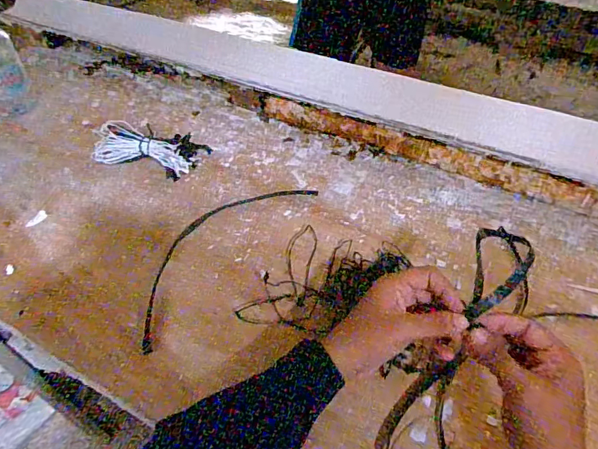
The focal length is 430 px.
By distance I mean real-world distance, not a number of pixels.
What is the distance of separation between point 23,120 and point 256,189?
0.419 meters

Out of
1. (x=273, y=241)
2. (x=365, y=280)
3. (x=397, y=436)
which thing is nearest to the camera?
(x=397, y=436)

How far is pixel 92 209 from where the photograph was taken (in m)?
0.577

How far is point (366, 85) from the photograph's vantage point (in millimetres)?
608

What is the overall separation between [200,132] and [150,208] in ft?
0.527

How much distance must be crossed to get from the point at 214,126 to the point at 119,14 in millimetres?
366

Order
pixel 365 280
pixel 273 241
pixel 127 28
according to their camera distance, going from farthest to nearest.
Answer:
pixel 127 28 > pixel 273 241 > pixel 365 280

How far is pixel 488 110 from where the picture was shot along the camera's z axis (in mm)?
552

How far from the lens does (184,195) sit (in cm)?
59.5

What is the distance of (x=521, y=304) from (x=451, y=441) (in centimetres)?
17.4

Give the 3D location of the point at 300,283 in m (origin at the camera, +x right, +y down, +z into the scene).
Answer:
(0.001, 0.066, 0.501)

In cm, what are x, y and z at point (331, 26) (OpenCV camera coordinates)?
(8.7, -53.9, 116.3)

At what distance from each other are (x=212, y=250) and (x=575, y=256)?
0.435m

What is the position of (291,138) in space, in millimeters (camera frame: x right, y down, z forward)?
(-12, -134, 668)

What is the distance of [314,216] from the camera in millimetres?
567

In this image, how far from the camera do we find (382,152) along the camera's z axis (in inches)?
25.13

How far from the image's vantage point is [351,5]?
1.138 meters

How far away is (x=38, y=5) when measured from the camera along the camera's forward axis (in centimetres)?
79.1

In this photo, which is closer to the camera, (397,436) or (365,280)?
(397,436)

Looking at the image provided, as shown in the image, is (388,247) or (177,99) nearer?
(388,247)

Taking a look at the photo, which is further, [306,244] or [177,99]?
[177,99]

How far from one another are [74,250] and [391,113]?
1.489 ft

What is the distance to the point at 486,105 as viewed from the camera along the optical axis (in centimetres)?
55.0
